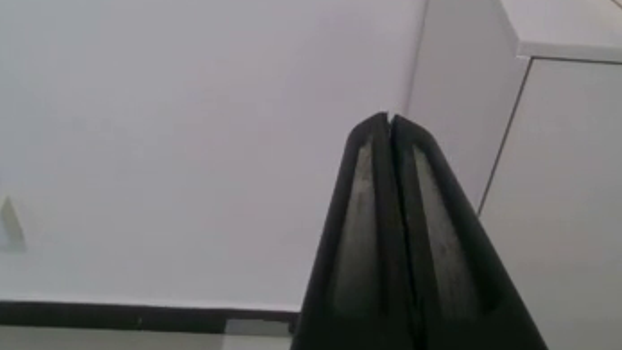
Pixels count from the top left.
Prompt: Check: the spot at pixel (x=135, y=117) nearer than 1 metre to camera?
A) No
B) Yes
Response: B)

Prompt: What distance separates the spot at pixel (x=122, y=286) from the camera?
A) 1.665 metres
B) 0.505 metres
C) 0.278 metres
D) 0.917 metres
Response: D)

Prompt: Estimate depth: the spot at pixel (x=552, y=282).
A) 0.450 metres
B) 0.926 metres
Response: A)

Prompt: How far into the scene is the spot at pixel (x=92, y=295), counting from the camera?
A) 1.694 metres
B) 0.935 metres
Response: B)

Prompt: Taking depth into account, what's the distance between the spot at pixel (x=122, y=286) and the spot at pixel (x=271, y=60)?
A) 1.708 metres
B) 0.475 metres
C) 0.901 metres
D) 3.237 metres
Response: B)

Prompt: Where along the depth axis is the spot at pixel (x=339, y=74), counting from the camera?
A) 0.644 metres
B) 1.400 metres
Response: A)

